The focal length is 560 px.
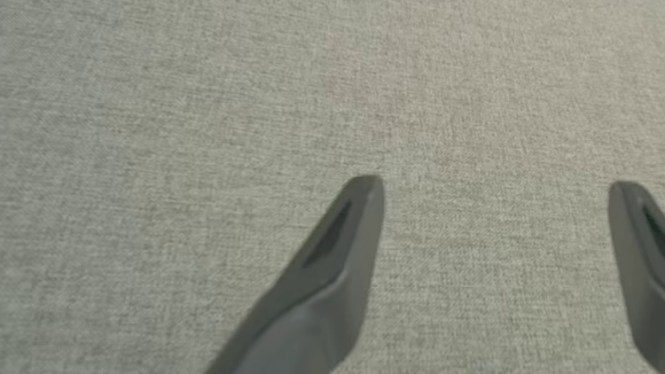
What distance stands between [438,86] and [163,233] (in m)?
0.106

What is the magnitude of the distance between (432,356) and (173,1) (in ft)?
0.491

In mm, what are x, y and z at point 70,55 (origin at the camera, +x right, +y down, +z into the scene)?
(-77, -40, 188)

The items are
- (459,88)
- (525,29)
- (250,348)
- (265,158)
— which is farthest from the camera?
(525,29)

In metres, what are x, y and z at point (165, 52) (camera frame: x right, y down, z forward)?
(-0.052, -0.044, 0.195)

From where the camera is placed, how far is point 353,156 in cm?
17.9

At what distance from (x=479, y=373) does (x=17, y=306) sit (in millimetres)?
109

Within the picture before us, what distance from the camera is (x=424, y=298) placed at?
6.05 inches

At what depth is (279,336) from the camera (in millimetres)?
75

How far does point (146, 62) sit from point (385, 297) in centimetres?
10.6

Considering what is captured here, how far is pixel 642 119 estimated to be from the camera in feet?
0.695

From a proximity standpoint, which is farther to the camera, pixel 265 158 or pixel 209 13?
pixel 209 13

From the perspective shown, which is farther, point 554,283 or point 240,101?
point 240,101

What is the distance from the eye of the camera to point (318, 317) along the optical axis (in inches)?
3.11

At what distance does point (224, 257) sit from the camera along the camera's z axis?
0.155 m

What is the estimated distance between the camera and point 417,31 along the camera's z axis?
222 mm

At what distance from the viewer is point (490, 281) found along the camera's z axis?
0.158 metres

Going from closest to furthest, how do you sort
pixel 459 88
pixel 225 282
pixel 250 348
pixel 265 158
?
pixel 250 348, pixel 225 282, pixel 265 158, pixel 459 88

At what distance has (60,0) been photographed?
20.1 cm

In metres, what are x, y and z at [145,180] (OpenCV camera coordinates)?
(-0.049, -0.002, 0.166)

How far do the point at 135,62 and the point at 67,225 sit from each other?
0.194 feet

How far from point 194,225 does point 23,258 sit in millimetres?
37
